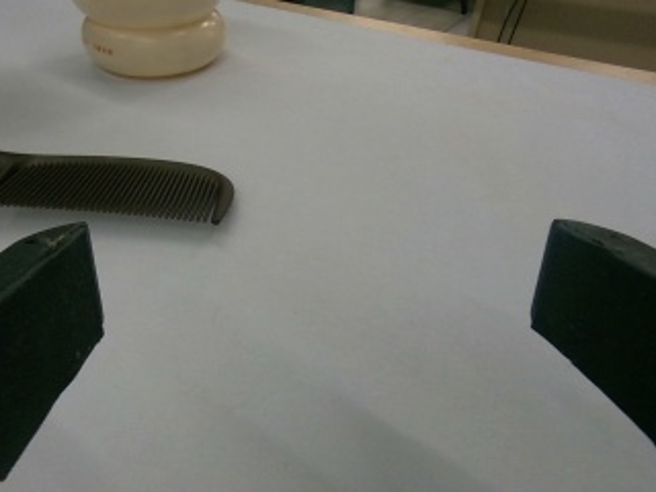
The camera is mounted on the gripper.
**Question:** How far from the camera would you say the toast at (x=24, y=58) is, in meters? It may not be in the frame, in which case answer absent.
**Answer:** absent

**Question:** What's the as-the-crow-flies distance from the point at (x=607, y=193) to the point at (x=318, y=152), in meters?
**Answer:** Roughly 0.144 m.

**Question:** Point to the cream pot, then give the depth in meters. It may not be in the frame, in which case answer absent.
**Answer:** (x=150, y=33), 0.280 m

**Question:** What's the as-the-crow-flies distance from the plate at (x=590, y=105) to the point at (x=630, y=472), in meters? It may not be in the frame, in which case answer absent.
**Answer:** absent

